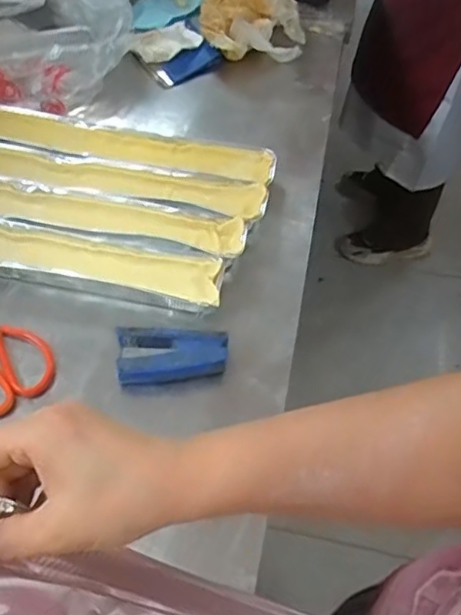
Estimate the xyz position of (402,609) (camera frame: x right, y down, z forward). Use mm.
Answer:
(158, 275, 578)

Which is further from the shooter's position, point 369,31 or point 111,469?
point 369,31

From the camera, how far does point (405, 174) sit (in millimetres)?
1464

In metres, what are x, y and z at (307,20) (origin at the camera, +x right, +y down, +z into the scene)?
(0.145, -0.539, 1.105)

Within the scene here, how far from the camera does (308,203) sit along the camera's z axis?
0.81 meters

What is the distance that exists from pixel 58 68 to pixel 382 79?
36.84 inches

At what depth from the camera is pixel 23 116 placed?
0.85 metres

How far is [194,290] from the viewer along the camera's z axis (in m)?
0.73

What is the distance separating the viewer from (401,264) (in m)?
1.76

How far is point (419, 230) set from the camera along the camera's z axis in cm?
165.9

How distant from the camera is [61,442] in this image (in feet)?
1.00

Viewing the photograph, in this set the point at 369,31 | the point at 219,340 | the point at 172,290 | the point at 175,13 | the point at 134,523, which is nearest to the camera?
the point at 134,523

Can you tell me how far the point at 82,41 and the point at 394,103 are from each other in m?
0.88

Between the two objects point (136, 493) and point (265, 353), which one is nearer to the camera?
point (136, 493)

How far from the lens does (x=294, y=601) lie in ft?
2.95

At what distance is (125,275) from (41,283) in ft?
0.32

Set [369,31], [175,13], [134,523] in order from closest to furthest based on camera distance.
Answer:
[134,523], [175,13], [369,31]

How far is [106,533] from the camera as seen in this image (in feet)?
0.99

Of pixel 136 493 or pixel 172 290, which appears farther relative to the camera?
pixel 172 290

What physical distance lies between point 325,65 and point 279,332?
0.57m

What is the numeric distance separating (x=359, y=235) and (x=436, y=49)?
0.57 metres

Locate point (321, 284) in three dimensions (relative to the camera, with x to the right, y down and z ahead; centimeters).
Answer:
(25.9, -6.7, 173.2)

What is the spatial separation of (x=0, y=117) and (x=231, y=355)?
0.50 m
